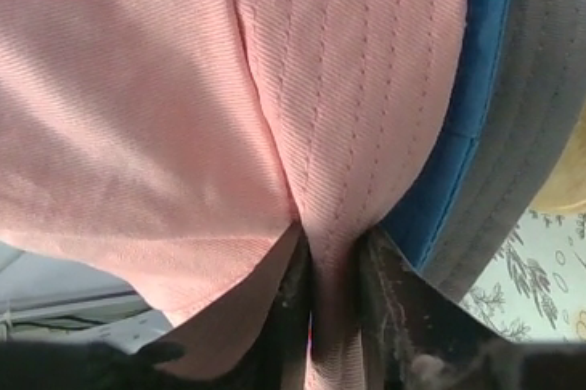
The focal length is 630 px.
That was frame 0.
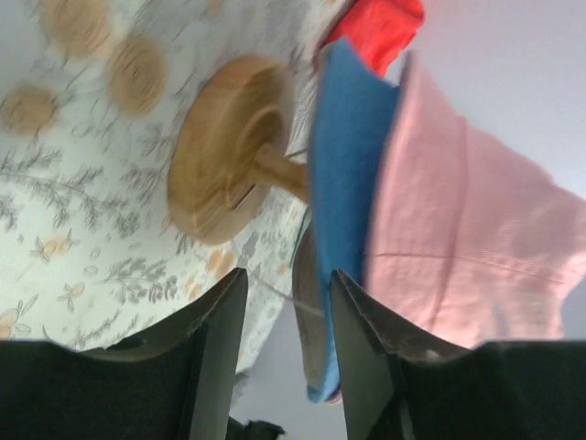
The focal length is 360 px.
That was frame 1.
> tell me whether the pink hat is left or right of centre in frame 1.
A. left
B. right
B
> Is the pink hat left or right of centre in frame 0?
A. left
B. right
A
